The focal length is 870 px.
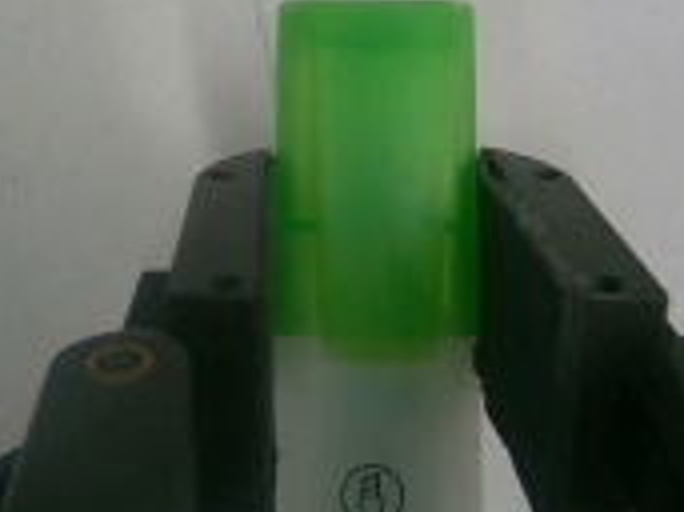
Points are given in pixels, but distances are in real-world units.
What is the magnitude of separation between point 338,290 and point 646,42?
88 mm

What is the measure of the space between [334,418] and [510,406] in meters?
0.017

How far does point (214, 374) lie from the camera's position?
7.6 cm

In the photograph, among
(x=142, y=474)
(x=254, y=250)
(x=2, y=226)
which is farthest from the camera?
(x=2, y=226)

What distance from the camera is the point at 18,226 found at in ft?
0.431

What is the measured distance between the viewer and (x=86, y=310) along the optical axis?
0.131 metres

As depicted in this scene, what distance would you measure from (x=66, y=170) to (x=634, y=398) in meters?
0.092

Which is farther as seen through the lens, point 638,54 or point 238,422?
point 638,54

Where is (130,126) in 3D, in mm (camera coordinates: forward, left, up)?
(135, 34, 21)

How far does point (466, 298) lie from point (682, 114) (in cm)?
7.4

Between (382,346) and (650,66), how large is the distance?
8.5 cm

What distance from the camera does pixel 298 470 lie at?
0.292 feet

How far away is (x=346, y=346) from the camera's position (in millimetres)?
88

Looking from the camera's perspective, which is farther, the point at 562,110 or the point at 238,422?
the point at 562,110

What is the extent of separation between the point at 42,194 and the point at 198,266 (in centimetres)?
6.4

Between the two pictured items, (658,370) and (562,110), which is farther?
(562,110)

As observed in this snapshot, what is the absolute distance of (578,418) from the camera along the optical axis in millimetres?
77

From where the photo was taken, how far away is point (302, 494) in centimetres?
8.9

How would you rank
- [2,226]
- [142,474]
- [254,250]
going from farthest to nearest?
[2,226] → [254,250] → [142,474]

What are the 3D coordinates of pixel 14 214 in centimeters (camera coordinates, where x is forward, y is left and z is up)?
(13.1, 5.1, 0.7)

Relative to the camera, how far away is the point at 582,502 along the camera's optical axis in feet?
0.262

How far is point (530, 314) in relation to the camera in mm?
82

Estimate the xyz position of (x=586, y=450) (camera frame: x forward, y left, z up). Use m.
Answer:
(0.078, -0.021, -0.017)
